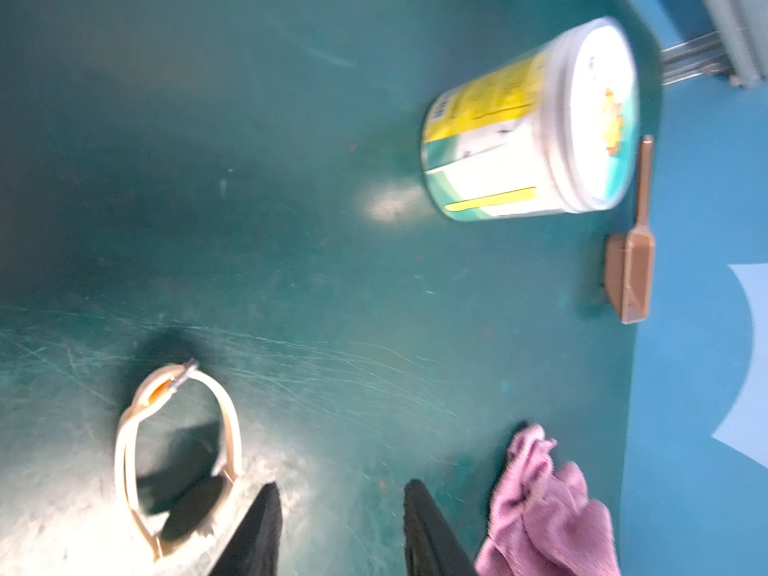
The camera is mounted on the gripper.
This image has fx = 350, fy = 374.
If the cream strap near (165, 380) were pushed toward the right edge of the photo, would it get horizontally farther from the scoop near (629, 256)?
No.
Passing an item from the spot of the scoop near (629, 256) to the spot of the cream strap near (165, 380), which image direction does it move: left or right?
Left.
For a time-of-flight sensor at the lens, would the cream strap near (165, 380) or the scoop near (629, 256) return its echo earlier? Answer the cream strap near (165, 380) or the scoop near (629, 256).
The cream strap.
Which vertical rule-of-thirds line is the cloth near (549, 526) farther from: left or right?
Left.
